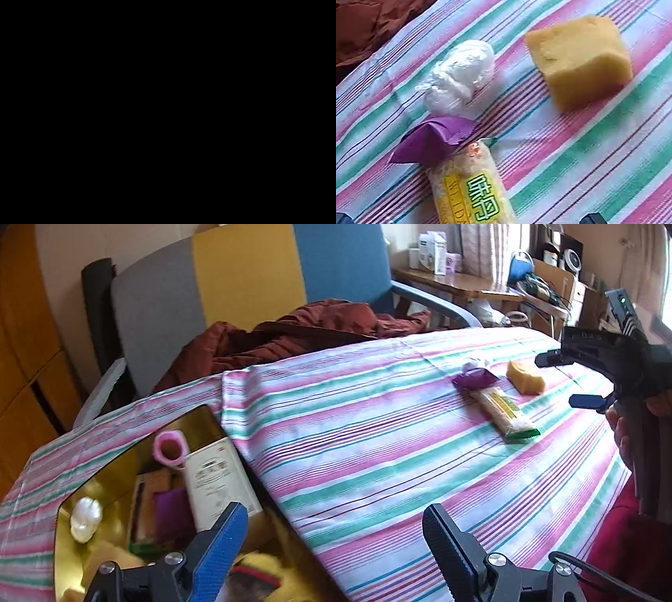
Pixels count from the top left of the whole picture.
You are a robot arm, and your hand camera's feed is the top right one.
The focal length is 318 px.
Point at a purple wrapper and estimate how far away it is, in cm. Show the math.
Pixel: (434, 140)
Edge pixels: (402, 163), (464, 117)
Apparent size = sqrt((464 - 402)^2 + (163 - 117)^2) = 77 px
Real size: about 6.0 cm
Depth = focal length * real size / apparent size = 318 * 6.0 / 77 = 24.8 cm
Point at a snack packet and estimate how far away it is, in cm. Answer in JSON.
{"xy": [481, 221], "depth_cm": 19.2}
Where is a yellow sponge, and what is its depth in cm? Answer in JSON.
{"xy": [581, 68], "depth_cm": 20.0}
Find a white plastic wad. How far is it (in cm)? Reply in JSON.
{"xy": [460, 76], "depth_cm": 25.1}
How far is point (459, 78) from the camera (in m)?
0.25
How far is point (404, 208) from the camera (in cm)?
25.4
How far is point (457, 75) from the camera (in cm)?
25.1
